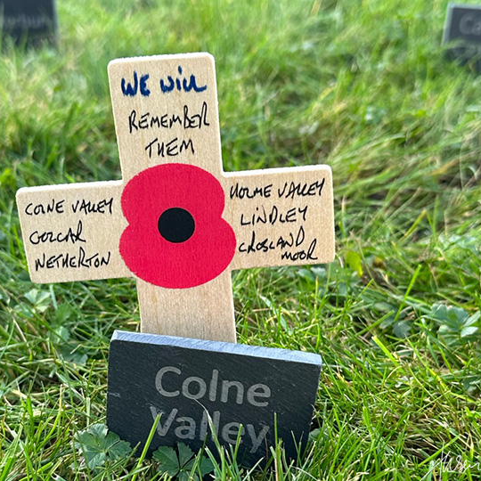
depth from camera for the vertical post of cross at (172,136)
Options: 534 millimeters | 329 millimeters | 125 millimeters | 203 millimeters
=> 203 millimeters
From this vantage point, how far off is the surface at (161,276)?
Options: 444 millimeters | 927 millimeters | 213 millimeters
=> 213 millimeters
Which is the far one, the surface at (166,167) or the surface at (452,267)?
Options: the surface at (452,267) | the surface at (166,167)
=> the surface at (452,267)
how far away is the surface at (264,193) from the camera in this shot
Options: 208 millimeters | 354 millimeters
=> 208 millimeters
